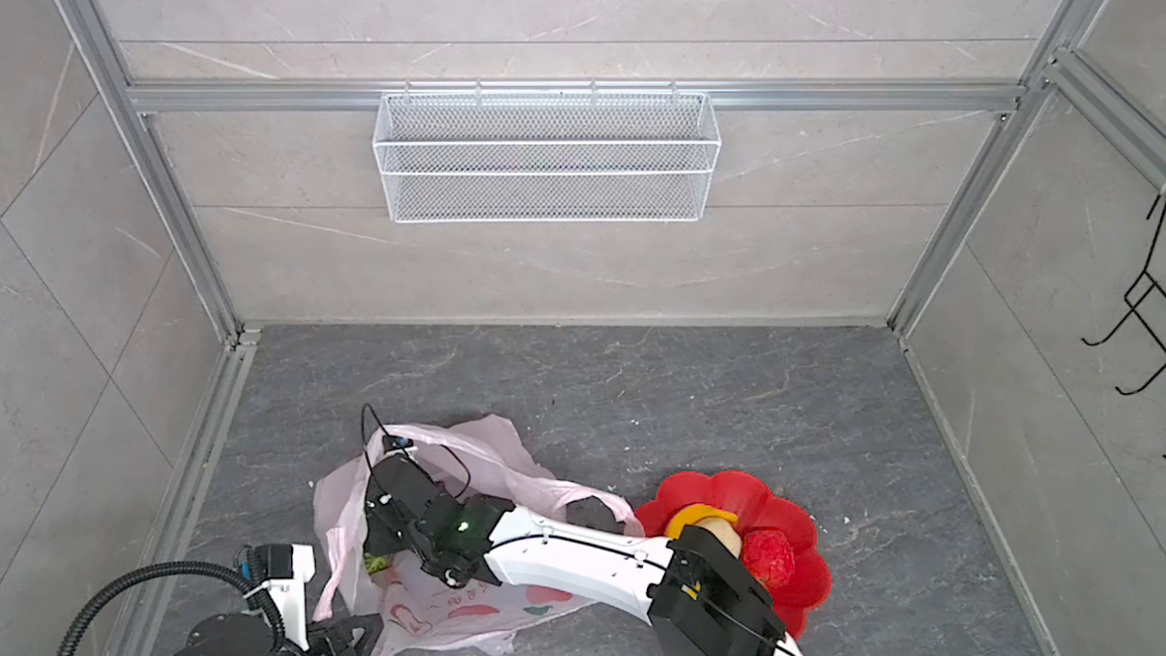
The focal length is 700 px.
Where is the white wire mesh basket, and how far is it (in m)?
(641, 163), 0.906 m
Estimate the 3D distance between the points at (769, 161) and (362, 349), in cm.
71.2
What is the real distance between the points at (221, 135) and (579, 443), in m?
0.681
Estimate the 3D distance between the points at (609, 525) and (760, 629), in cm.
18.4
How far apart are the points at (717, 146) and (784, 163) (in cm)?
21.8
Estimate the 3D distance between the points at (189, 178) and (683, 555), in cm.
90.6
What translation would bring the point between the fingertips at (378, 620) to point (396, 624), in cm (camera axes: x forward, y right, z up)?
6.6, 0.5, -2.6
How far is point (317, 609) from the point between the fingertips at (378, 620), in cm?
7.2
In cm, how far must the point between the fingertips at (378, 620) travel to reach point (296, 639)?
11.1
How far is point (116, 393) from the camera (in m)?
0.947
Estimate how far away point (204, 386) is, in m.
1.218
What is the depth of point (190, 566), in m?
0.538
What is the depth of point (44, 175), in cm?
80.3
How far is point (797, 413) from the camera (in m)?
1.114
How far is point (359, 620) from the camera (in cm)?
64.9
